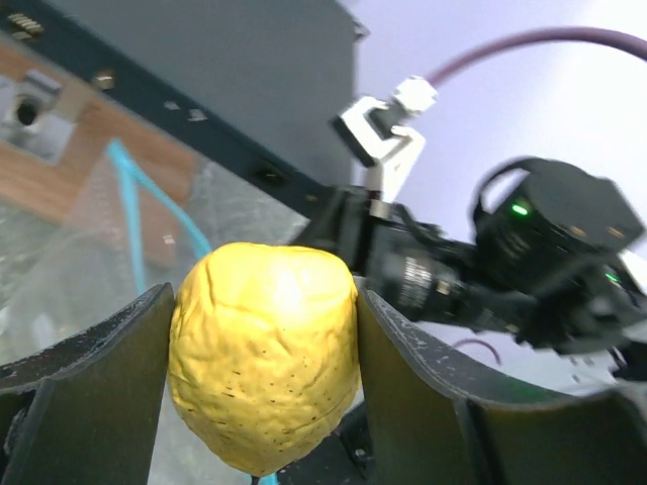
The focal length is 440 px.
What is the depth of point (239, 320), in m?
0.121
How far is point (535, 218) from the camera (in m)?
0.209
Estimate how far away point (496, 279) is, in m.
0.247
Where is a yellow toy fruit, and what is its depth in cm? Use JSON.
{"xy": [263, 369], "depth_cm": 11.8}
